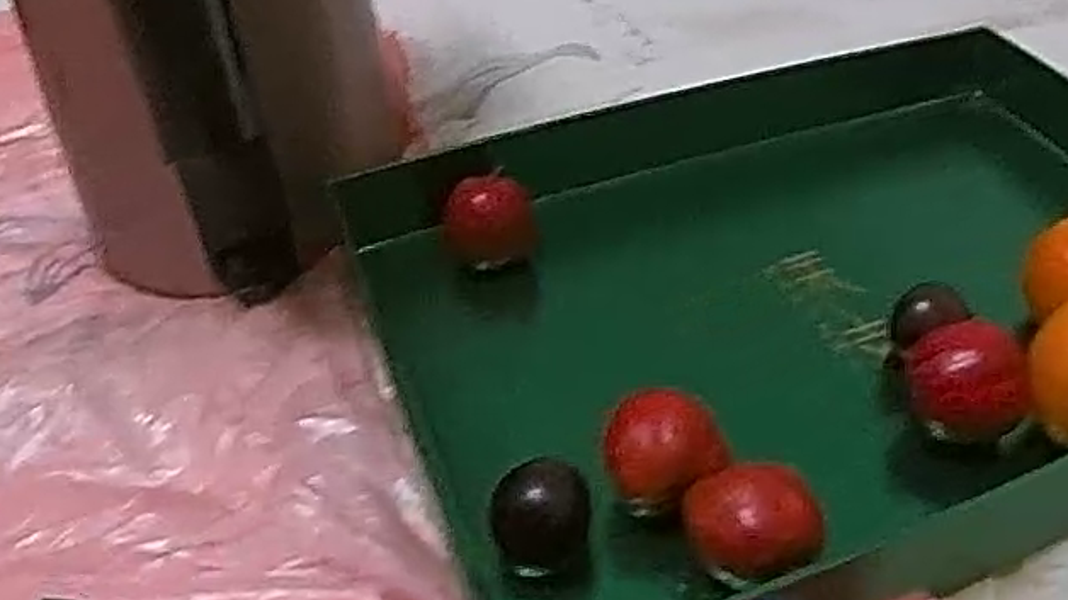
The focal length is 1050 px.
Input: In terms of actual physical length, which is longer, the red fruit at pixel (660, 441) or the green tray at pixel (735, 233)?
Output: The green tray.
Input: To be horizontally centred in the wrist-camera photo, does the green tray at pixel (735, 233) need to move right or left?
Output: Left.
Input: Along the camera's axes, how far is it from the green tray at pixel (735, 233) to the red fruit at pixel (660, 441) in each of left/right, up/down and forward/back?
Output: 53 millimeters to the left, 62 millimeters down, 106 millimeters back.
